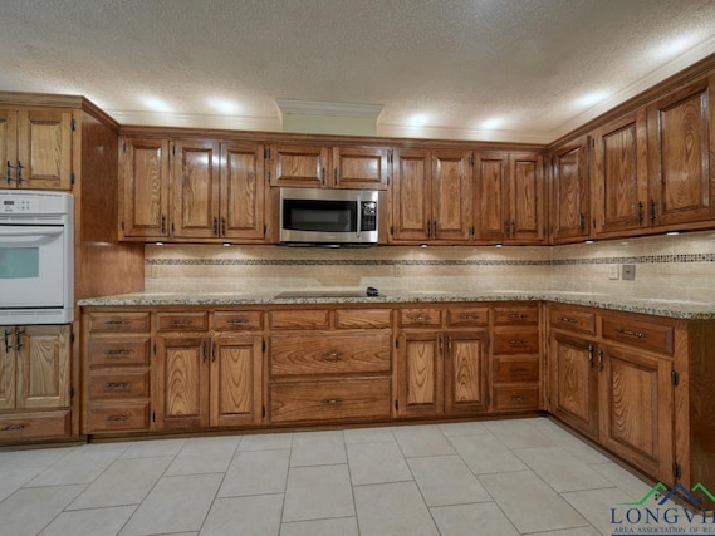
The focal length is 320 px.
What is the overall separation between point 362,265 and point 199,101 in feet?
6.65

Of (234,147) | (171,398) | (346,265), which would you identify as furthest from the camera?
(346,265)

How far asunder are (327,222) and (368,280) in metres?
0.75

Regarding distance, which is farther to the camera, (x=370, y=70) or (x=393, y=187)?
(x=393, y=187)

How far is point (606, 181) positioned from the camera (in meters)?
2.40

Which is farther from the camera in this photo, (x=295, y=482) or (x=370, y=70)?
(x=370, y=70)

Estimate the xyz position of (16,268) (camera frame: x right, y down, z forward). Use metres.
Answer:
(-2.17, 0.00, 1.97)

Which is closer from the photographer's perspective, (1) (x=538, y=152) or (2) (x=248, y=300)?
(2) (x=248, y=300)

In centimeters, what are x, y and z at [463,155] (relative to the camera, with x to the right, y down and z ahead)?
(92, -99, 286)

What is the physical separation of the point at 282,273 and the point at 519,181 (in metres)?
2.30

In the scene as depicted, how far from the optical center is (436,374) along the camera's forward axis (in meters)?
2.46

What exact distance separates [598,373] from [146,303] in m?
2.99

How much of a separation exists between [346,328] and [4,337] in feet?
7.14

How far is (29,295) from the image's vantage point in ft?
6.45

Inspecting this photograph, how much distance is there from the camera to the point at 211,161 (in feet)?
8.43

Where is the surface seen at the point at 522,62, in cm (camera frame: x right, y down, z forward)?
(113, -142, 228)

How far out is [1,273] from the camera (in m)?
1.96

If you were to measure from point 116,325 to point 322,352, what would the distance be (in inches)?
55.5

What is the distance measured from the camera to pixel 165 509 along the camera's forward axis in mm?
1522

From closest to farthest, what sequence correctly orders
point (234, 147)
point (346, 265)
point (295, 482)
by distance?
point (295, 482)
point (234, 147)
point (346, 265)

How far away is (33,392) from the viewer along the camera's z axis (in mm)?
1984

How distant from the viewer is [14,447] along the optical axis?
2004mm

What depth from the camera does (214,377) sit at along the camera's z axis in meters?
2.20
